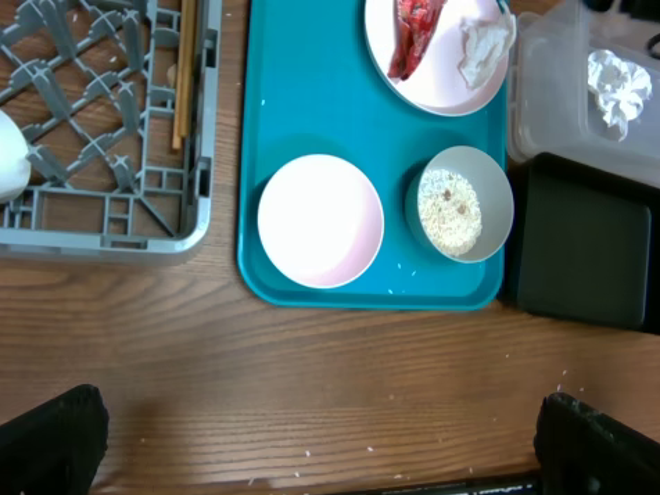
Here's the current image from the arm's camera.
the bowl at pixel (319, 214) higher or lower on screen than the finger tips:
Higher.
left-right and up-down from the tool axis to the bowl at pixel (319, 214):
4 mm left and 87 mm down.
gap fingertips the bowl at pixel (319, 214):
344 mm.
